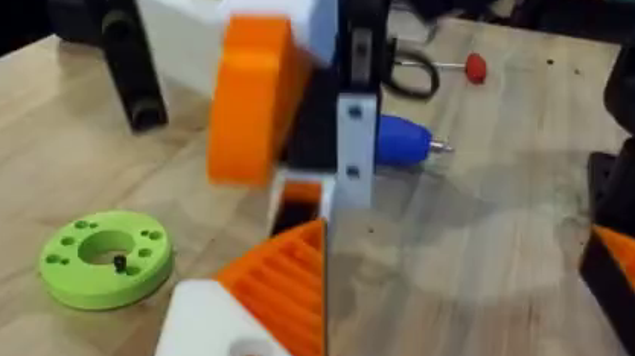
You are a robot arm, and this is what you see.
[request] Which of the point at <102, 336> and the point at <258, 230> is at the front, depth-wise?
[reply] the point at <102, 336>
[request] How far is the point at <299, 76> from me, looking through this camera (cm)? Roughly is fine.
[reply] 22 centimeters
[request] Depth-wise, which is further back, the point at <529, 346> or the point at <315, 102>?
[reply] the point at <529, 346>
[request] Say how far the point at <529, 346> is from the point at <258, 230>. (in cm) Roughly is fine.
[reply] 22 centimeters
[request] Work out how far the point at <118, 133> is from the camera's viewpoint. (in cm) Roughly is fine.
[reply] 57 centimeters
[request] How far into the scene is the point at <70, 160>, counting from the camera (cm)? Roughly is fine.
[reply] 52 centimeters
